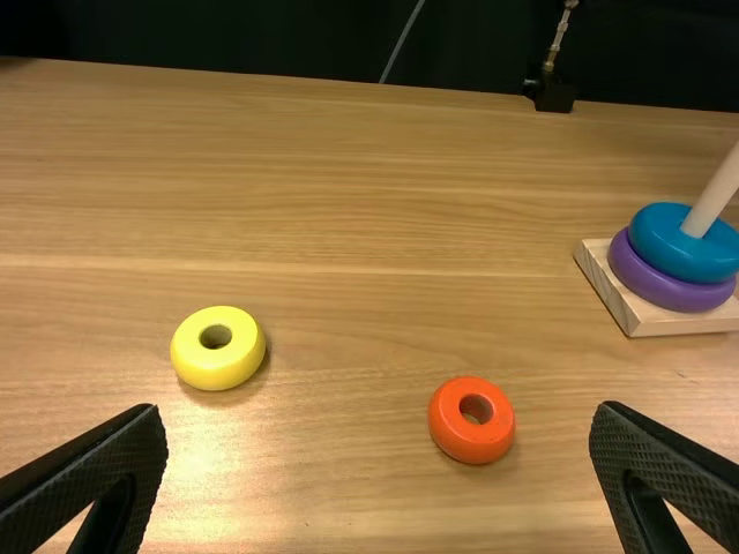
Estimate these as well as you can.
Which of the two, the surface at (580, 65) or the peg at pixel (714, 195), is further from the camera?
the surface at (580, 65)

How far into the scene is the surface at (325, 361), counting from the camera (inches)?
10.0 inches

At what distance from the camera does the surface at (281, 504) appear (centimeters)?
19.6 centimeters

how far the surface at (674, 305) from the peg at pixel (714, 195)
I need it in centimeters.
6.8 centimeters

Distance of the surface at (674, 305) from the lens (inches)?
10.9 inches

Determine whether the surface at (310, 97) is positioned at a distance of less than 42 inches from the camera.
yes

